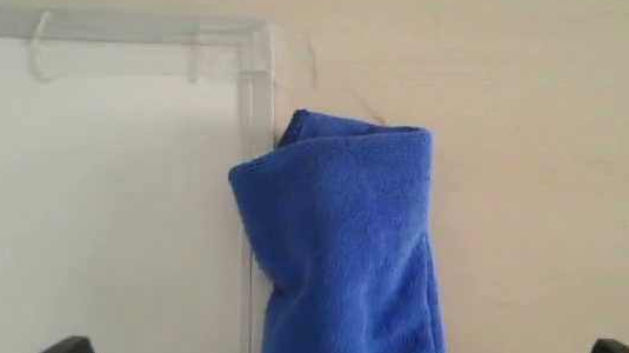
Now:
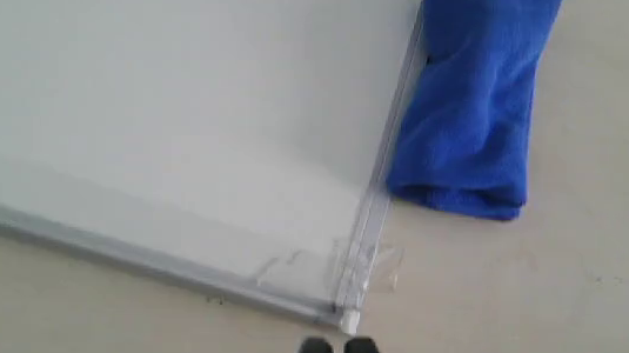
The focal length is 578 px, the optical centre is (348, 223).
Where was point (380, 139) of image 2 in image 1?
out of view
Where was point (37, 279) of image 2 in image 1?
out of view
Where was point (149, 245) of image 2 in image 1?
out of view
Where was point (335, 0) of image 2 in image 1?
[119, 227]
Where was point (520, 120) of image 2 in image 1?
[423, 346]
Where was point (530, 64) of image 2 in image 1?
[413, 254]
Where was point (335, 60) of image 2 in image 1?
[142, 321]
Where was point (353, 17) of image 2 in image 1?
[152, 243]
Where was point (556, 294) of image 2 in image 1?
out of view
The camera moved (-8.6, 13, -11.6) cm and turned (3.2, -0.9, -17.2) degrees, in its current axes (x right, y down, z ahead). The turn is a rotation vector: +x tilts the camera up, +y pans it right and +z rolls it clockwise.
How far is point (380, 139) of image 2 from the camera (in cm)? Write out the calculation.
In image 1: out of view, so can't triangulate
Depth ≈ 35.4 cm
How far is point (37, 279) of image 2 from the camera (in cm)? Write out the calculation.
In image 1: out of view, so can't triangulate
Depth ≈ 30.8 cm
